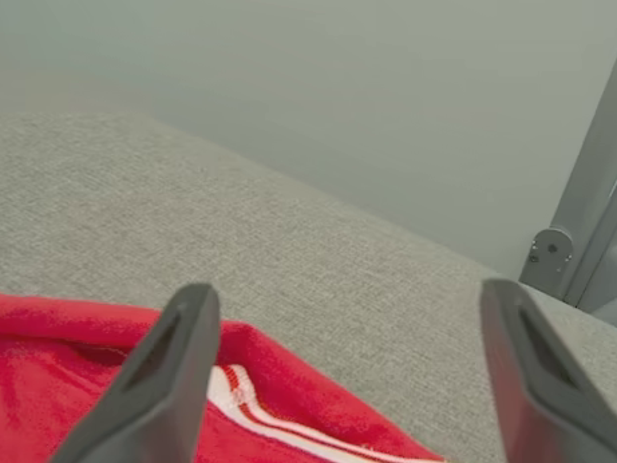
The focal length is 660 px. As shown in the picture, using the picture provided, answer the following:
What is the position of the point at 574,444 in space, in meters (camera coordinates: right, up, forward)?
(0.031, -0.025, 0.076)

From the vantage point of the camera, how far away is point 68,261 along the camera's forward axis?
27.6cm

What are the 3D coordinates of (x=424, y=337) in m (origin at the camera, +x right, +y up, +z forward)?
(0.049, -0.044, 0.272)

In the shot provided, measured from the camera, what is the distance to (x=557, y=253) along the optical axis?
589mm

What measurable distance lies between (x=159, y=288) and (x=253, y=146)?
474mm

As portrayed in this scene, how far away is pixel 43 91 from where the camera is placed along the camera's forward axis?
417 millimetres

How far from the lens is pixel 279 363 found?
0.219 meters

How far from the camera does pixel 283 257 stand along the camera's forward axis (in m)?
0.305

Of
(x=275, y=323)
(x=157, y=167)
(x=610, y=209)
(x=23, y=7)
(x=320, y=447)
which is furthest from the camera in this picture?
(x=23, y=7)

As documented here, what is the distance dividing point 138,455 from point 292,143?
2.068ft

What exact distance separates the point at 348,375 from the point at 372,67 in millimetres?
414

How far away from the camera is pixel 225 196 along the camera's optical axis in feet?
1.135

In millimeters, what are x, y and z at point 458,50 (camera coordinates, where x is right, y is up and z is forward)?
(125, 150, 549)

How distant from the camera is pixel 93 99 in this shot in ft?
1.373

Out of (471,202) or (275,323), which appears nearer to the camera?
(275,323)

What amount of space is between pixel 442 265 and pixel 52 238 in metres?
0.181

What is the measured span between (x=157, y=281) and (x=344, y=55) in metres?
0.398

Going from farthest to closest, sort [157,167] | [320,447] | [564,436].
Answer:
[157,167]
[320,447]
[564,436]

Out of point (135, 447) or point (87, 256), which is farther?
point (87, 256)

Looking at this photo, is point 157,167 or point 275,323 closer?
point 275,323

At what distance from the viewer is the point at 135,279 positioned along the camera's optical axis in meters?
0.273

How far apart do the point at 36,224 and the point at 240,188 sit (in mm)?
104

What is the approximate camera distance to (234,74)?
698 millimetres
